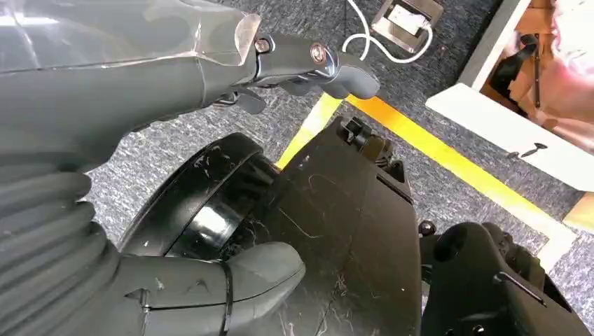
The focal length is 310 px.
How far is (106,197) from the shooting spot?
0.702 m

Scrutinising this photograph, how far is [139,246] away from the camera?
12.2cm

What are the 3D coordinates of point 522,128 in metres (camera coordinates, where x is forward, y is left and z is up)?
(0.511, -0.383, 0.071)

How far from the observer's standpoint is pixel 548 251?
25.57 inches

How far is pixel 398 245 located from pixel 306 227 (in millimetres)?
57

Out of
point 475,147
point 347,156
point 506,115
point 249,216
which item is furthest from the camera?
point 475,147

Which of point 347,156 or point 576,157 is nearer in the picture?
point 347,156

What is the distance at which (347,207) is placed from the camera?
0.159 m

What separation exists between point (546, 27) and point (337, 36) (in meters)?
0.390

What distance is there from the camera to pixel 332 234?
13.8 centimetres

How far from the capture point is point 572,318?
22.0cm

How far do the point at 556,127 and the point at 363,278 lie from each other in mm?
609

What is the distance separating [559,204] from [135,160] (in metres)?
0.932

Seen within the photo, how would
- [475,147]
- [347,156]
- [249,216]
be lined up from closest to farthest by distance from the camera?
[249,216] < [347,156] < [475,147]

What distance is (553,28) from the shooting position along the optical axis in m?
0.562

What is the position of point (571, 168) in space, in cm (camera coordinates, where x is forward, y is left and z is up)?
(55.7, -50.8, 0.3)

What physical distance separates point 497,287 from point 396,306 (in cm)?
13.3

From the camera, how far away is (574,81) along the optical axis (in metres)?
0.548

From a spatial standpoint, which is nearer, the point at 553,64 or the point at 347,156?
the point at 347,156

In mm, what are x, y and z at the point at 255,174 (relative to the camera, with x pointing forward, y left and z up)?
(148, 20, -2)

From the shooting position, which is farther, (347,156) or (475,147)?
(475,147)

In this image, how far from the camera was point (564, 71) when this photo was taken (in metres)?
0.551

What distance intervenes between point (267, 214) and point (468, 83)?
1.796ft
